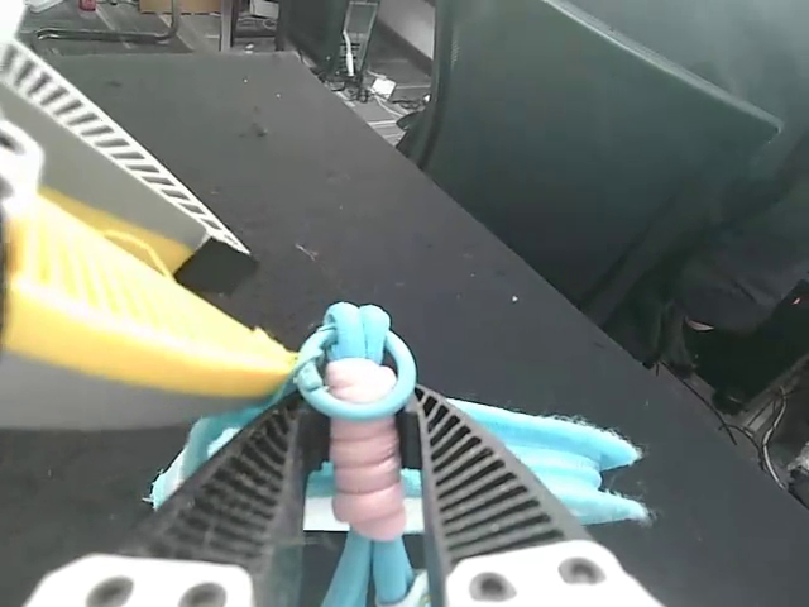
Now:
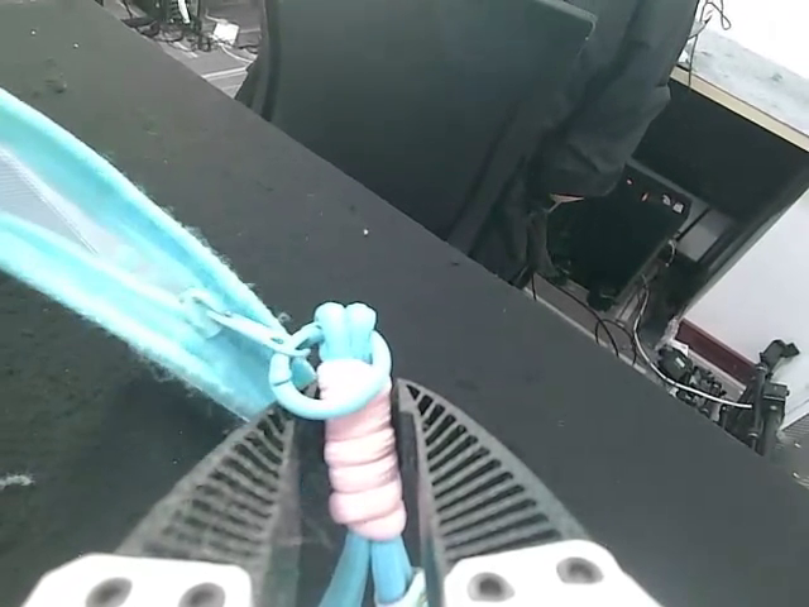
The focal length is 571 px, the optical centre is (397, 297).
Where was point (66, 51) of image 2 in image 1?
[269, 99]
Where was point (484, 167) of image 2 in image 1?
[631, 249]
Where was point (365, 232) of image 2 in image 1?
[514, 299]
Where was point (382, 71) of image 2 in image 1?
[541, 145]
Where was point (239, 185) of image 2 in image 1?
[401, 238]
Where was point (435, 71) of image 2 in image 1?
[596, 151]
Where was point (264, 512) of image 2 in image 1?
on the gripper
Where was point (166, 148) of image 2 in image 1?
[342, 196]
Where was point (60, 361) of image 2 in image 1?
hidden
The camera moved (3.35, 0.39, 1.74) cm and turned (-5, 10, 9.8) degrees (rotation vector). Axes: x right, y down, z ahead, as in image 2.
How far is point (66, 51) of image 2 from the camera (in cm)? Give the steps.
Match in image 1: (269, 99)
Lens distortion: small
Corrected for the turn = (269, 99) rotated by (5, -10, -9.8) degrees = (112, 63)
Shift in x = 112 − 66 = 46 px
Pixels from centre = 112 − 397 = -285 px
Depth = (focal length × move right − pixels from centre × move ahead) ÷ shift = (571 × 3.35 − (-285) × 1.74) ÷ 46 = (1912.85 − (-495.9)) ÷ 46 = 2408.75 ÷ 46 = 52.4 cm
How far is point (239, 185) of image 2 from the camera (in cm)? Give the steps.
Match in image 1: (401, 238)
Lens distortion: small
Corrected for the turn = (401, 238) rotated by (5, -10, -9.8) degrees = (285, 195)
Shift in x = 285 − 239 = 46 px
Pixels from centre = 285 − 397 = -112 px
Depth = (focal length × move right − pixels from centre × move ahead) ÷ shift = (571 × 3.35 − (-112) × 1.74) ÷ 46 = (1912.85 − (-194.88)) ÷ 46 = 2107.73 ÷ 46 = 45.8 cm
